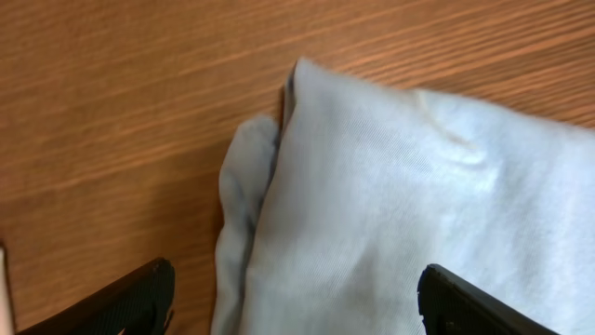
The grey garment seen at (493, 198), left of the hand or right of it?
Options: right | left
right
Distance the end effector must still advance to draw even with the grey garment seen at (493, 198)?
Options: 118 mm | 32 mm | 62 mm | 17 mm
62 mm
